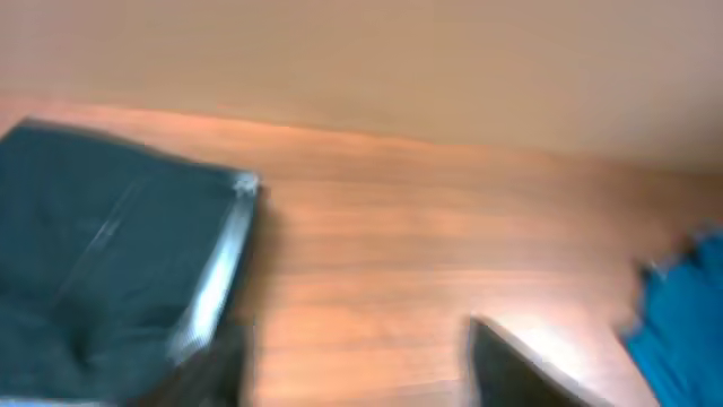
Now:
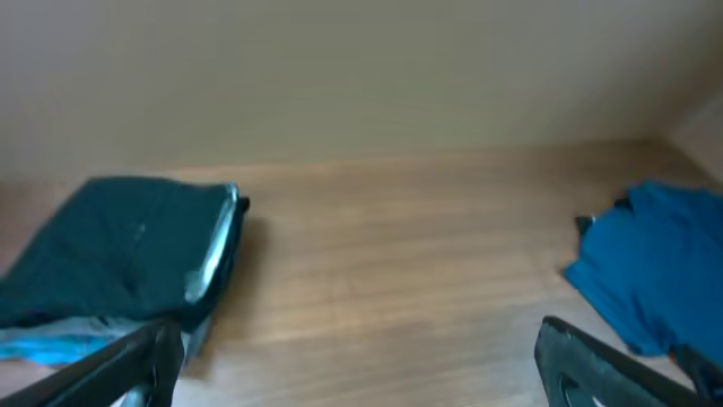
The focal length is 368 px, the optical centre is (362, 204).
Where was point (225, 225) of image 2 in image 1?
[233, 244]
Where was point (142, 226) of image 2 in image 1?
[108, 224]
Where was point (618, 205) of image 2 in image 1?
[686, 258]
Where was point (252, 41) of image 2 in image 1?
out of view
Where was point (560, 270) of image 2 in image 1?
[620, 335]
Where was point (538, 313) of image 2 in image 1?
[592, 395]
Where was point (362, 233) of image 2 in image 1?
[400, 250]
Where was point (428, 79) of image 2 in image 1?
[532, 64]
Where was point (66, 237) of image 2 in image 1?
out of view
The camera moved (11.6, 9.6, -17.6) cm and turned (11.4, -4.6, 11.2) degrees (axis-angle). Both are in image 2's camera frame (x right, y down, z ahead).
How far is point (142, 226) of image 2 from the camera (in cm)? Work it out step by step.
In image 1: (108, 224)
Lens distortion: small
With the camera's turn undone = (108, 224) rotated by (-11.4, 4.6, -11.2) degrees = (155, 343)
Parallax in y = 343 − 226 = 117 px
Pixels from centre = 343 − 204 = 139 px
Depth = (focal length × move down − pixels from centre × move ahead) ÷ parallax = (368 × 9.6 − 139 × (-17.6)) ÷ 117 = (3532.8 − (-2446.4)) ÷ 117 = 5979.2 ÷ 117 = 51.1 cm
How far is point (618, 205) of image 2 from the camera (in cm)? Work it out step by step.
In image 1: (686, 258)
Lens distortion: small
With the camera's turn undone = (686, 258) rotated by (-11.4, 4.6, -11.2) degrees = (768, 267)
Parallax in x = 768 − 618 = 150 px
Pixels from centre = 768 − 362 = 406 px
Depth = (focal length × move right − pixels from centre × move ahead) ÷ parallax = (368 × 11.6 − 406 × (-17.6)) ÷ 150 = (4268.8 − (-7145.6)) ÷ 150 = 11414.4 ÷ 150 = 76.1 cm
